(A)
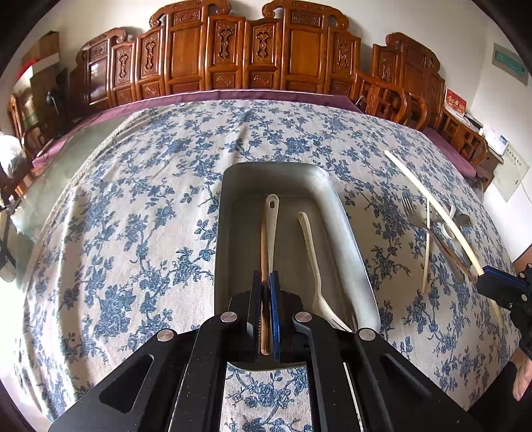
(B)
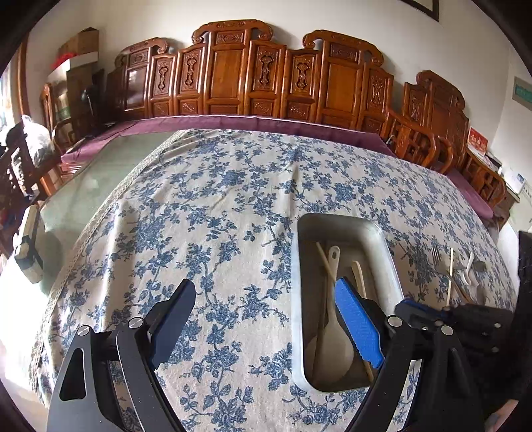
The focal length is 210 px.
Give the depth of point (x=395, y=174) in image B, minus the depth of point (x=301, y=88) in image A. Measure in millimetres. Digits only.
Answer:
-506
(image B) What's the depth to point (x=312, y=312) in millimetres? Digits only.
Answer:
219
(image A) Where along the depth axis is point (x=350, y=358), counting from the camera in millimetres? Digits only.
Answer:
64
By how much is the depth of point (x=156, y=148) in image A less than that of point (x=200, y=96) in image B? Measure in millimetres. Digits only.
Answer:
717
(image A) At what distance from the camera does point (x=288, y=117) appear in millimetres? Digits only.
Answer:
450
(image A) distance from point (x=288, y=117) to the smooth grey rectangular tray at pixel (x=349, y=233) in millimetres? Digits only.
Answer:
386
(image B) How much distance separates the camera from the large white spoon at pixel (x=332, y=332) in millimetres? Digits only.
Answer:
184
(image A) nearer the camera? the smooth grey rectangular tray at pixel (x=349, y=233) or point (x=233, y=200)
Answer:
smooth grey rectangular tray at pixel (x=349, y=233)
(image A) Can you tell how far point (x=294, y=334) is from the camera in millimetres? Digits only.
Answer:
74
